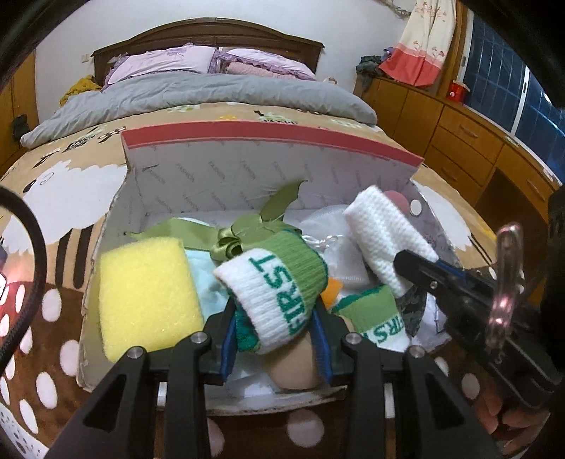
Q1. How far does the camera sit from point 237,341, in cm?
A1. 9.1 cm.

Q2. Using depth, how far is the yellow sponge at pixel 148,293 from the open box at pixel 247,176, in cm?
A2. 12.3 cm.

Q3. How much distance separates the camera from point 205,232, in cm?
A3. 15.4 cm.

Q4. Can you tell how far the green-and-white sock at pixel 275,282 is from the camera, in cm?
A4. 9.1 cm.

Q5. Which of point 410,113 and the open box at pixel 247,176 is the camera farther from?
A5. Point 410,113.

